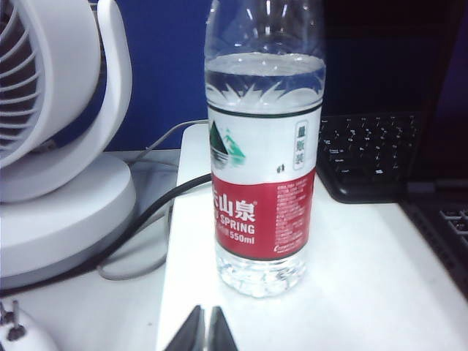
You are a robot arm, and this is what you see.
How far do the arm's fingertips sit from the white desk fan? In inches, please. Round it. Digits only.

11

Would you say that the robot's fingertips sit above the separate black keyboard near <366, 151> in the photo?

no

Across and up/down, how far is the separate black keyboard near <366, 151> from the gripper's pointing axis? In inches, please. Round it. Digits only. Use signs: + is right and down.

5, 3

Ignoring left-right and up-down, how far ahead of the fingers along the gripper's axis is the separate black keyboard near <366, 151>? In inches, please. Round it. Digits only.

10

